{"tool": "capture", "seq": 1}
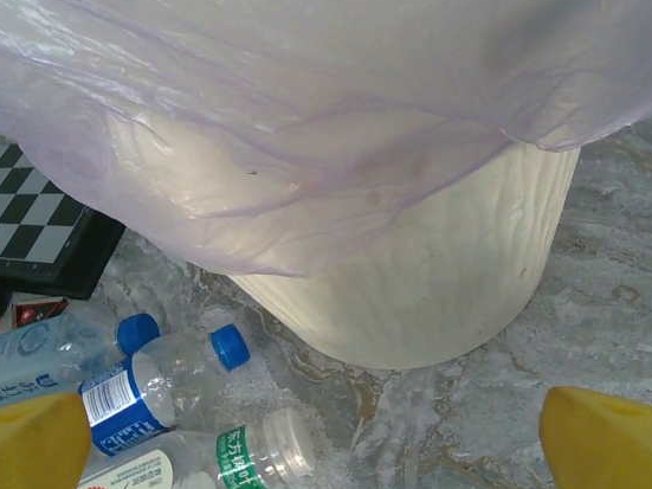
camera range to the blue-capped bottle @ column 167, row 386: 31 cm
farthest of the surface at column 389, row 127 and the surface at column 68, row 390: the surface at column 68, row 390
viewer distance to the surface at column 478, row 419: 28 cm
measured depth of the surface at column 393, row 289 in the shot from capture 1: 20 cm
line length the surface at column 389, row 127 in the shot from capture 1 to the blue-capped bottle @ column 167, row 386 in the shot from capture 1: 27 cm
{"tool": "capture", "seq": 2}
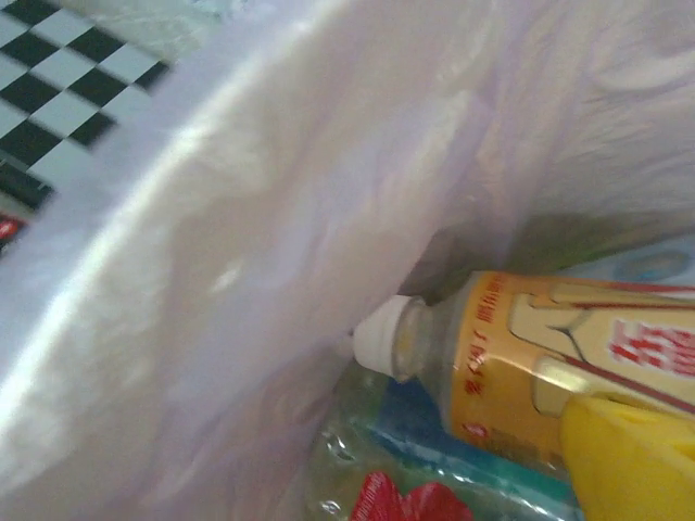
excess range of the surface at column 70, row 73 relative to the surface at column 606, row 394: 30 cm
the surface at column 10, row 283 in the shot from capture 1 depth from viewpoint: 45 cm
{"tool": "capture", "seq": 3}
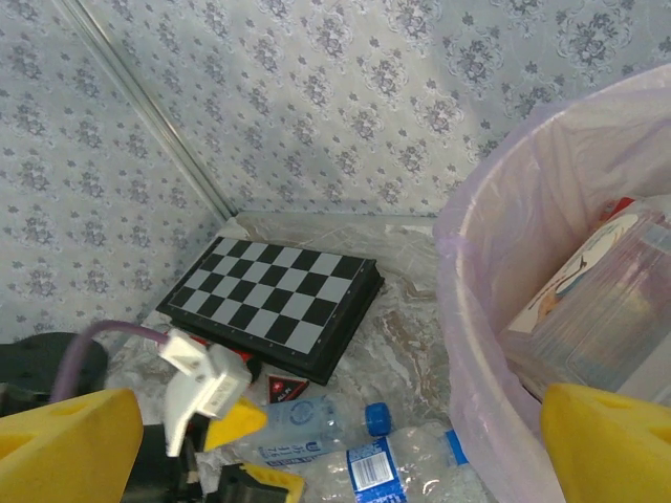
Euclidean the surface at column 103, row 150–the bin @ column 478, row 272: 75 cm
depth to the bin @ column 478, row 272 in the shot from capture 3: 18 cm
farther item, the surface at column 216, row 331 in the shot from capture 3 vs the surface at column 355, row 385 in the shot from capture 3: the surface at column 216, row 331 in the shot from capture 3
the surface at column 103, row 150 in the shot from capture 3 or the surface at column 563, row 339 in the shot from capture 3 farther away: the surface at column 103, row 150 in the shot from capture 3
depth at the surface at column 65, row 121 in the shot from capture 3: 67 cm
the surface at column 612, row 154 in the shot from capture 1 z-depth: 35 cm
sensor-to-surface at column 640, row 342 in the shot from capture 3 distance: 16 cm
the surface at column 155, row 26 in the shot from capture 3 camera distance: 64 cm
